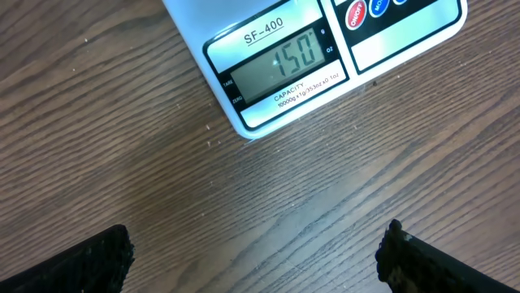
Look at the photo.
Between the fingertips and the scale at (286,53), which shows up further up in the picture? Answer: The scale at (286,53) is further up in the picture.
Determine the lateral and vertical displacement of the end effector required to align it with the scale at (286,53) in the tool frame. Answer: Move the gripper 0.6 in to the right and 2.1 in up.
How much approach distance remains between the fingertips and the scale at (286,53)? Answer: Estimated 3.3 in.
